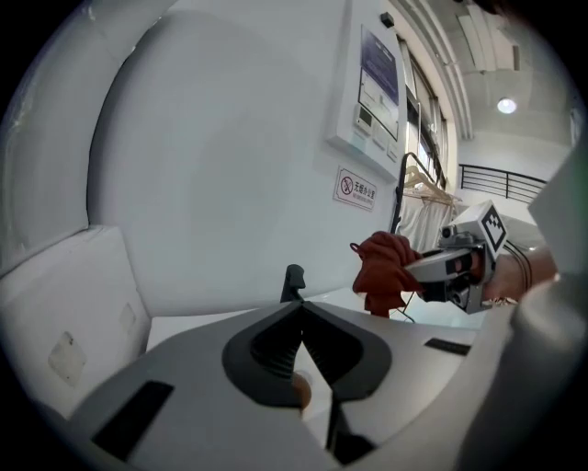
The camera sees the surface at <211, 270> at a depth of 32.5 centimetres.
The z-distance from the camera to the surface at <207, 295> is 33.1 centimetres.
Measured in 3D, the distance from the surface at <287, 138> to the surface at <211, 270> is 40.5 centimetres.
